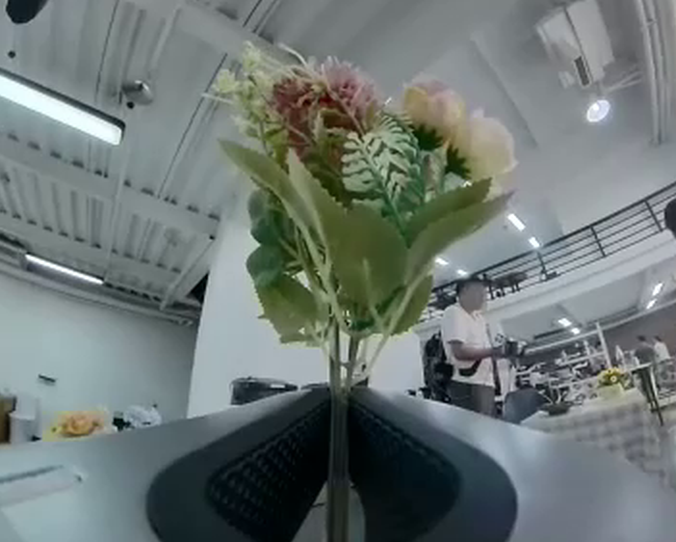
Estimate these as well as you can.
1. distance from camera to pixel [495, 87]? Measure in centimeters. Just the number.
429.8
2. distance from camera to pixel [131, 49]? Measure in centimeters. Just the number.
127.0
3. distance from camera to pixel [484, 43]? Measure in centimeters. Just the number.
356.0
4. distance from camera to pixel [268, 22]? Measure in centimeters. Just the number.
125.7
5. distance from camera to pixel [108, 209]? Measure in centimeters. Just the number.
271.1
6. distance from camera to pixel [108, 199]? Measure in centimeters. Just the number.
230.4
